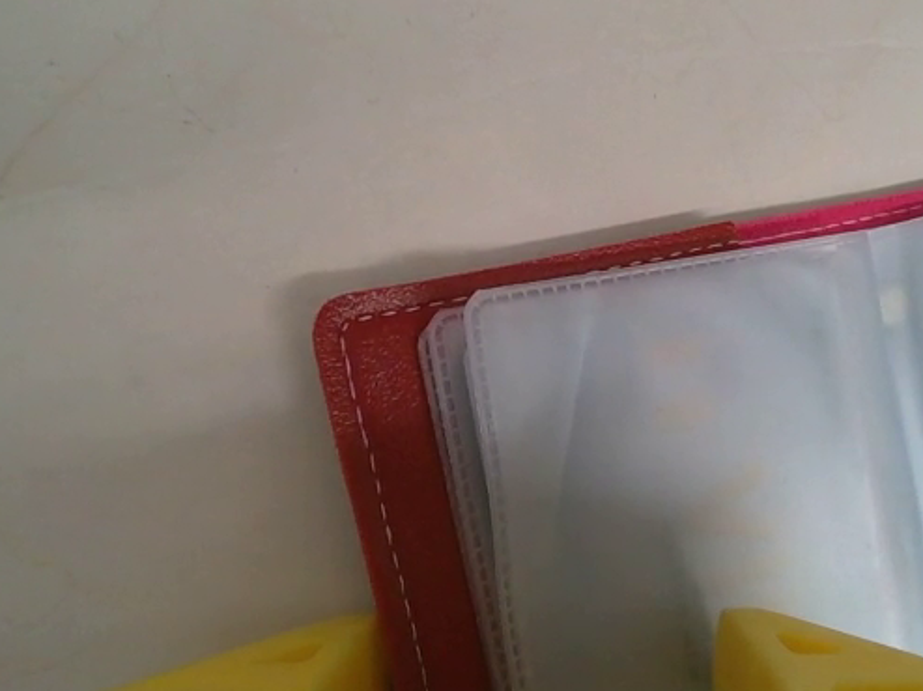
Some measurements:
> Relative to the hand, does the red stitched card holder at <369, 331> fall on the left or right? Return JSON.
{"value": "left"}
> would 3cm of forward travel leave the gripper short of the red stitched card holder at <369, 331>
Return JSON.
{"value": false}
